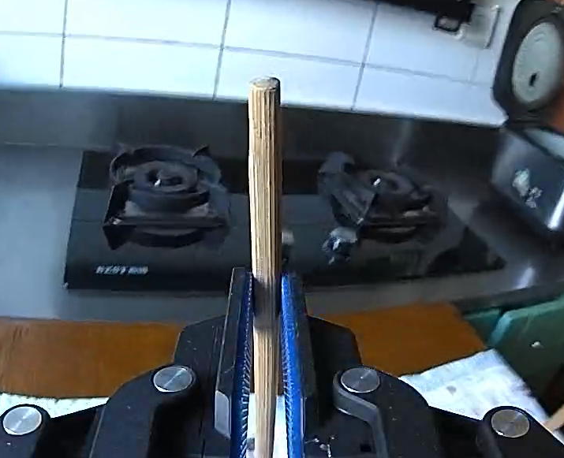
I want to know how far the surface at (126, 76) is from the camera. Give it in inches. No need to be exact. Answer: approx. 36 in
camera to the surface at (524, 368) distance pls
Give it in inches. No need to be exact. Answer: approx. 35 in
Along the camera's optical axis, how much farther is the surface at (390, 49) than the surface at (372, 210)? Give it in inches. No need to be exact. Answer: approx. 6 in
